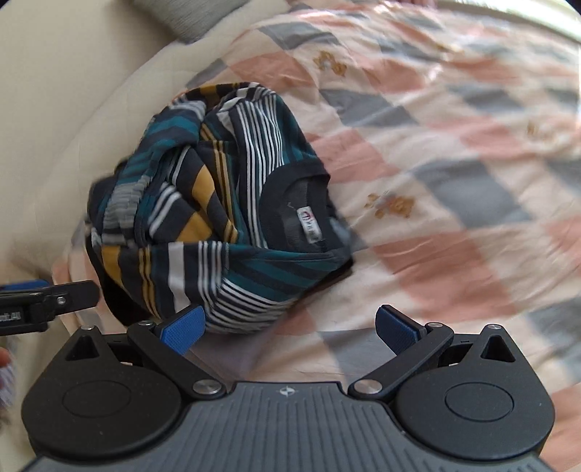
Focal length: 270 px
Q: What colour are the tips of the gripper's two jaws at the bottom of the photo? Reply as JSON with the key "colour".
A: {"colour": "blue"}
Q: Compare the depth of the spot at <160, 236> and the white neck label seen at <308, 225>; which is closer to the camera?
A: spot at <160, 236>
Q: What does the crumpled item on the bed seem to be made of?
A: Fabric
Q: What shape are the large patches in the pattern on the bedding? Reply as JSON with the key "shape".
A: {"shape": "square"}
